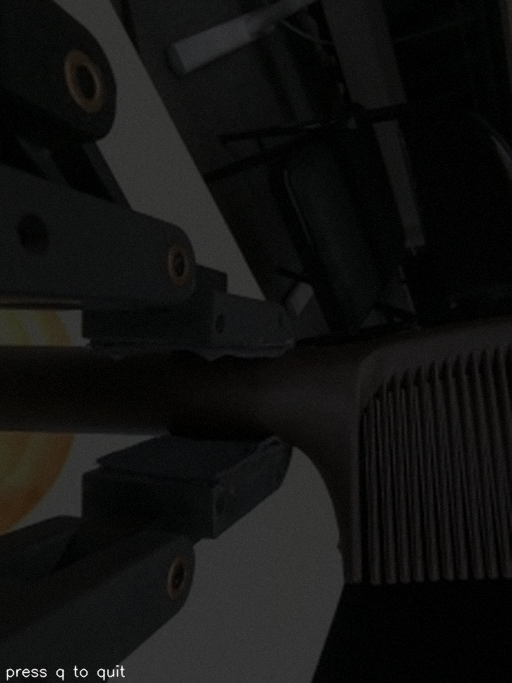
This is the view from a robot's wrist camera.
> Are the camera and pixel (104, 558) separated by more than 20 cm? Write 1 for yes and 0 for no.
0
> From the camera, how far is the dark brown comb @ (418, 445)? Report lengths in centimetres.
9.9
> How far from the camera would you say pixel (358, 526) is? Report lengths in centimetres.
9.6
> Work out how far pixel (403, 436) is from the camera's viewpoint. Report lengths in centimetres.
10.0
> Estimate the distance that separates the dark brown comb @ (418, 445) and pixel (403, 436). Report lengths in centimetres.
0.4
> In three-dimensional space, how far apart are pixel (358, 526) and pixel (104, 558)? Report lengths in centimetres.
5.3
